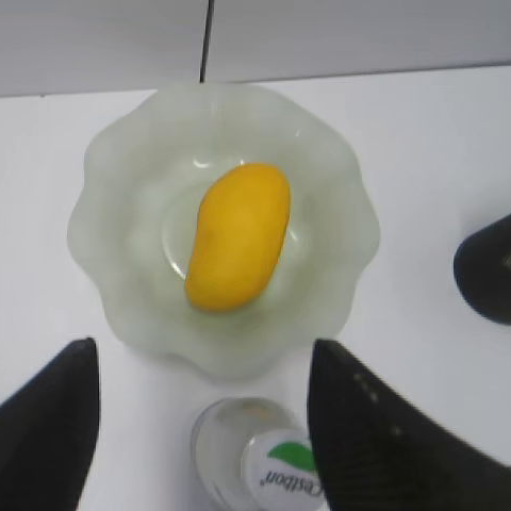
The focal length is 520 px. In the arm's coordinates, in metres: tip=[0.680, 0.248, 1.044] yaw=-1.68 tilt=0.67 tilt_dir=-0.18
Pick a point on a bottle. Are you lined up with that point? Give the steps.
Bottle: at (251, 451)
Spot straight below the gripper: (175, 398)
Gap right in the picture ≈ 0.026 m
Gap up in the picture ≈ -0.020 m
Picture right, in the arm's axes = (cos(yaw), sin(yaw)) = (cos(-1.68), sin(-1.68)) = (-0.109, -0.994)
Picture up, in the arm's axes = (-sin(yaw), cos(yaw)) = (0.994, -0.109)
Move = gap right · picture right + gap up · picture up = 0.026 · (-0.109, -0.994) + (-0.020) · (0.994, -0.109) = (-0.023, -0.024) m
Target = tip + move = (0.680, 0.248) + (-0.023, -0.024) = (0.657, 0.224) m
Distance to move = √((-0.023)² + (-0.024)²) = 0.033 m
Lined up (within 0.02 m)? 0.033 ≥ 0.02, so no
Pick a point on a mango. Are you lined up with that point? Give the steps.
Mango: at (242, 220)
Spot straight below the gripper: (175, 398)
Gap right in the picture ≈ 0.042 m
Gap up in the picture ≈ 0.115 m
Picture right, in the arm's axes = (cos(yaw), sin(yaw)) = (cos(-1.68), sin(-1.68)) = (-0.109, -0.994)
Picture up, in the arm's axes = (-sin(yaw), cos(yaw)) = (0.994, -0.109)
Move = gap right · picture right + gap up · picture up = 0.042 · (-0.109, -0.994) + 0.115 · (0.994, -0.109) = (0.110, -0.054) m
Target = tip + move = (0.680, 0.248) + (0.110, -0.054) = (0.790, 0.194) m
Distance to move = √(0.110² + (-0.054)²) = 0.123 m
Lined up (within 0.02 m)? 0.123 ≥ 0.02, so no
